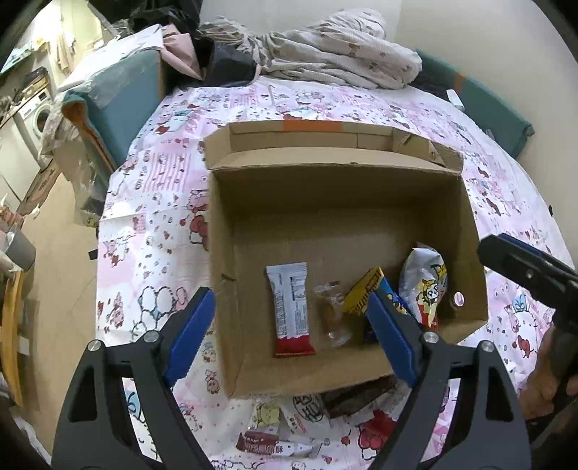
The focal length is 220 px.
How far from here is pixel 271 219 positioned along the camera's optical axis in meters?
0.267

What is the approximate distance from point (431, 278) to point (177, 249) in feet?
1.071

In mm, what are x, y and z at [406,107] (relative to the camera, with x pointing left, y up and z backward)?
(-431, 458, -649)

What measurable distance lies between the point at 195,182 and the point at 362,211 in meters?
0.277

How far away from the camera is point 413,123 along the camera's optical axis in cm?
55.2

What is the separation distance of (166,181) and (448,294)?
48.1 centimetres

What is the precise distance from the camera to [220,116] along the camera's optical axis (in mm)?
483

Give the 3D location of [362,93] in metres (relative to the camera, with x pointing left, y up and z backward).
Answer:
(-0.265, 0.508, -0.677)

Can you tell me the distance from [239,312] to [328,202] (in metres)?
0.162

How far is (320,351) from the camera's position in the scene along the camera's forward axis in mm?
225

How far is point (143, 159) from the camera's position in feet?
1.184

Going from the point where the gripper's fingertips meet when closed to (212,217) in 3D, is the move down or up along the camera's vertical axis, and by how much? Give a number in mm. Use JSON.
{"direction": "up", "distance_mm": 46}

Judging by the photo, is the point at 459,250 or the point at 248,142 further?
the point at 248,142

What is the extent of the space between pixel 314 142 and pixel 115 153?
392 millimetres

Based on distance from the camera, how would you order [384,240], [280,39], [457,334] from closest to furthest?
[457,334]
[384,240]
[280,39]

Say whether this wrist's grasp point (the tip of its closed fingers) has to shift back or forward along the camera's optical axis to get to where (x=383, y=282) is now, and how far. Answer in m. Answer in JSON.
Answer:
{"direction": "forward", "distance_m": 0.073}

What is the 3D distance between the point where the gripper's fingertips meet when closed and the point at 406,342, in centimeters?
7.7

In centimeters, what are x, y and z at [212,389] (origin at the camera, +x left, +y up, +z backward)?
(8.5, -17.3, -18.9)

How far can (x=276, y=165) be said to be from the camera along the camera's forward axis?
176 millimetres

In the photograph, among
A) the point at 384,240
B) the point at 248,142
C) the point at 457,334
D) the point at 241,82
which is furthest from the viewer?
the point at 241,82

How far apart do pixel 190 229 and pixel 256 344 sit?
0.186 meters

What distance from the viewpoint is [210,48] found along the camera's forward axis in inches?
23.12

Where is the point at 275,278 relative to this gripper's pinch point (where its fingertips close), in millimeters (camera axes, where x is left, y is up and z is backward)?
(16, -16, -111)

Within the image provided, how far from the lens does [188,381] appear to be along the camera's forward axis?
0.188m

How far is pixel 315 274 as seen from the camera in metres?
0.254

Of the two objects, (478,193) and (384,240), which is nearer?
(384,240)

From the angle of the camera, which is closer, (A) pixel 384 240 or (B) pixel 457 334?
(B) pixel 457 334
